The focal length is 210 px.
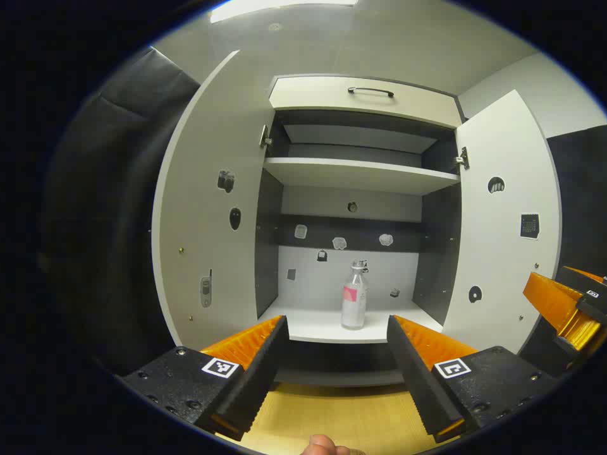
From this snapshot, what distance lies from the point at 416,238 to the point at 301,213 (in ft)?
1.338

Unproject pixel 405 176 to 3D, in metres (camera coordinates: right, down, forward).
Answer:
(0.241, -0.142, 0.428)

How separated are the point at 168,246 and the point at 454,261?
0.540 m

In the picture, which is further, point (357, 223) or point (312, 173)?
point (357, 223)

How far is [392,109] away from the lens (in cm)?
37.5

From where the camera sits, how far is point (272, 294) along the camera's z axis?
597 mm

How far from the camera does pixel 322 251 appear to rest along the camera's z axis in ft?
2.171

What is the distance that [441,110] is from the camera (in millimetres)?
353

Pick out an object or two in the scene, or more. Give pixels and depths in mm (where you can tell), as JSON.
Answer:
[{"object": "bottle", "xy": [355, 295], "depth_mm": 425}, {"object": "worktop", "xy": [339, 418]}, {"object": "open cabinet", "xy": [360, 94], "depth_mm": 389}]

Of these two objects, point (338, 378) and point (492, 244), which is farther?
point (338, 378)

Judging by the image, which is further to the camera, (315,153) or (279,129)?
(315,153)

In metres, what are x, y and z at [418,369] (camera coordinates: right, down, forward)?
(0.052, 0.081, 0.064)

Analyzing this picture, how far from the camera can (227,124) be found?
25.8 centimetres

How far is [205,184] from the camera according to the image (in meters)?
0.242

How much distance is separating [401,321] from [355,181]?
479 mm

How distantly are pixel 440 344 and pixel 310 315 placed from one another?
49.1 centimetres

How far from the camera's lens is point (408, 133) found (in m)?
0.451

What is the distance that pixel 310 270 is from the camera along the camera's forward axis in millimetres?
666
